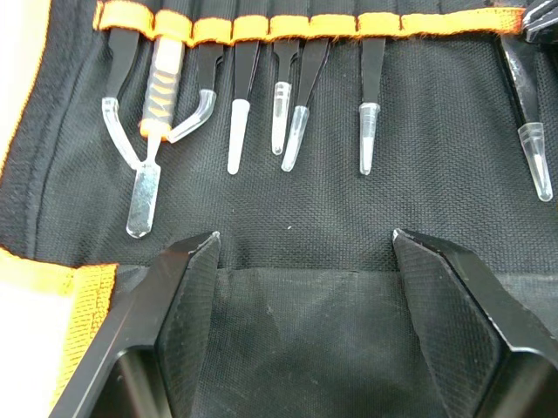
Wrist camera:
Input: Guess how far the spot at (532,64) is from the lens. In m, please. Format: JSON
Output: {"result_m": 0.115}
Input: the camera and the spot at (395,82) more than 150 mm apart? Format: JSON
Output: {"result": false}
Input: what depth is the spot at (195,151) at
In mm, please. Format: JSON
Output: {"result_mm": 111}
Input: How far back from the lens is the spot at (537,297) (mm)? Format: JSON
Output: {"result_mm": 92}
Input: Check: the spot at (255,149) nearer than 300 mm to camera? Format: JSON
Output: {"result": true}
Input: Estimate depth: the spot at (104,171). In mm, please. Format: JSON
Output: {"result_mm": 110}
